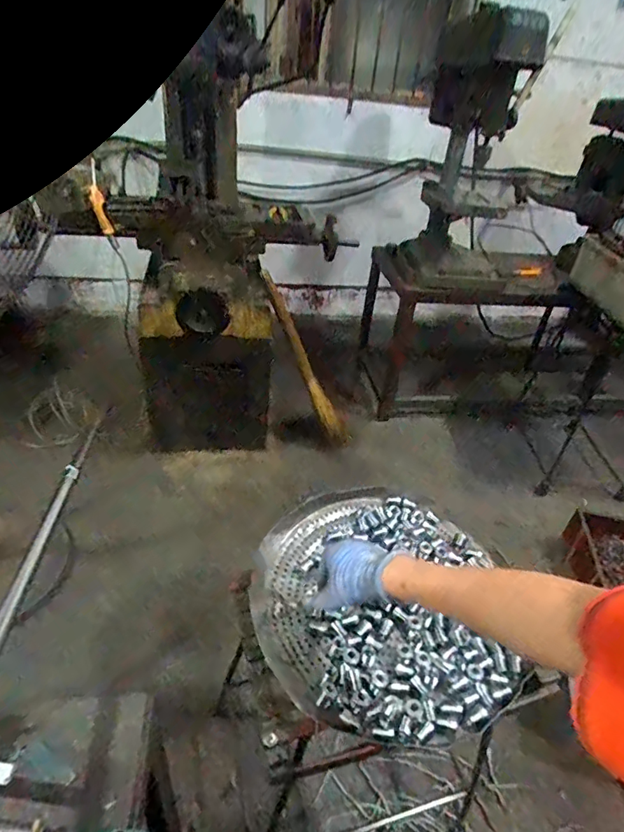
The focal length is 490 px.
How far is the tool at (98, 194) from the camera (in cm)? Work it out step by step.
Opposite edges: (90, 154), (114, 236)
Physical size across the line of sight ~ 25.2 cm
Size in the image = sqrt((114 - 90)**2 + (236 - 154)**2) = 85 px
Distance = focal length * physical size / size in the image = 490 * 25.2 / 85 = 145.3 cm
